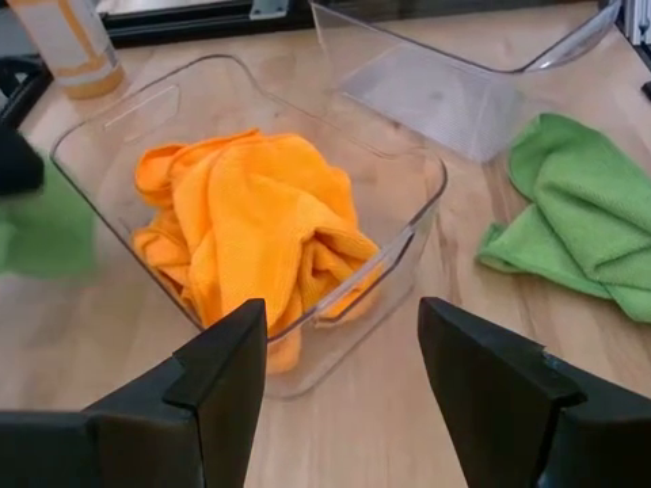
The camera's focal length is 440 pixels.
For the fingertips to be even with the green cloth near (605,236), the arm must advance 18 cm.
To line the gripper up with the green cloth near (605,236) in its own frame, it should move 20 cm to the right and 4 cm down.
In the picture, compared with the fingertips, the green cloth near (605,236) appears higher.
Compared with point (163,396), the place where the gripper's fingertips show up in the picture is higher.
